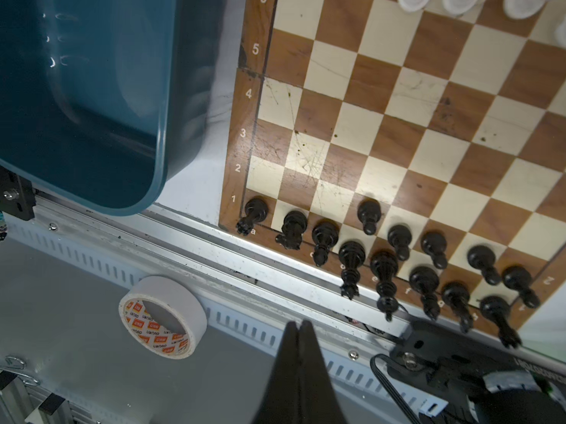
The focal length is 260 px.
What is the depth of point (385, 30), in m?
0.137
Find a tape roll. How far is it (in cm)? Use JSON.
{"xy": [166, 326], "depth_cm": 31.5}
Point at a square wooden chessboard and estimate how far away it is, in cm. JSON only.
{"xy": [506, 145], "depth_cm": 14.4}
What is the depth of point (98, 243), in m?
0.288
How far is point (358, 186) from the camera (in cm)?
17.3
